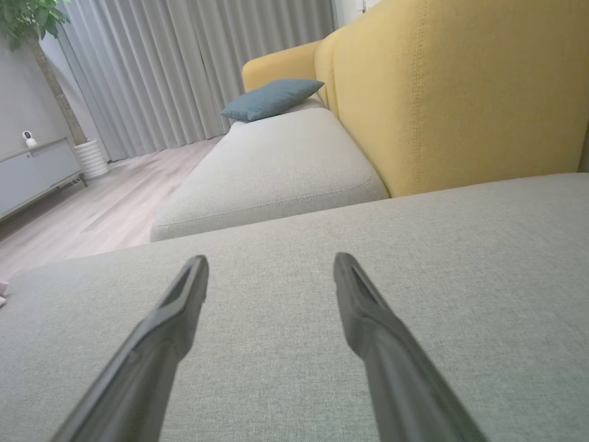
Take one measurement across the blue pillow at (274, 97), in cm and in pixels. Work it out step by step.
Actual span: about 52.4 cm
Endpoints: (230, 118), (315, 79)
Span in pixels = sqrt((315 - 230)^2 + (118 - 79)^2) = 94 px
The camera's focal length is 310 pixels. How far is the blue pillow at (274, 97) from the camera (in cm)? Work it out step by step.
Distance = focal length * actual span / span in pixels = 310 * 52.4 / 94 = 172.8 cm
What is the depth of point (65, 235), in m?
1.918
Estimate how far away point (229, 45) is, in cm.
336.9
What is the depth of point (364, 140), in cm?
87.3
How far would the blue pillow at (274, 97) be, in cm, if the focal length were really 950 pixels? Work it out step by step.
Distance = focal length * actual span / span in pixels = 950 * 52.4 / 94 = 529.6 cm
